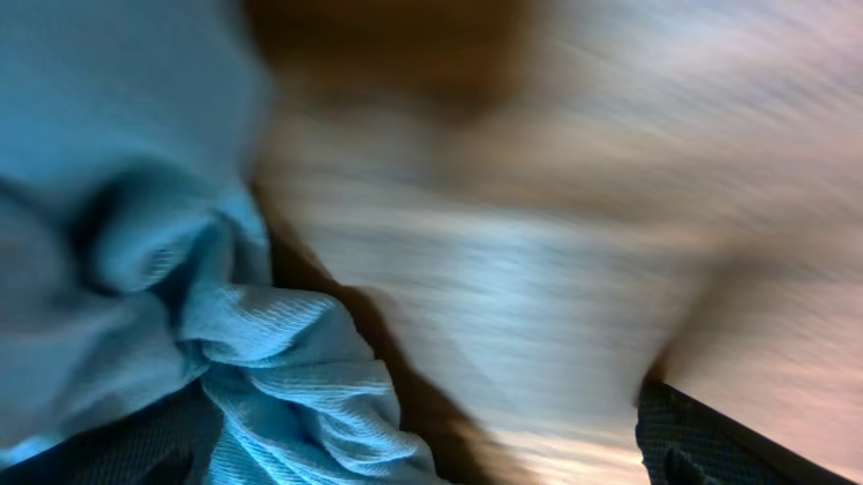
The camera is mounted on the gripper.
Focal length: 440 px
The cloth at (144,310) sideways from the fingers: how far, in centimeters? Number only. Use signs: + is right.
-4.9

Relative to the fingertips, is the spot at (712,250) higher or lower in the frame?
higher

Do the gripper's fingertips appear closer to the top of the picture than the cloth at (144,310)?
no

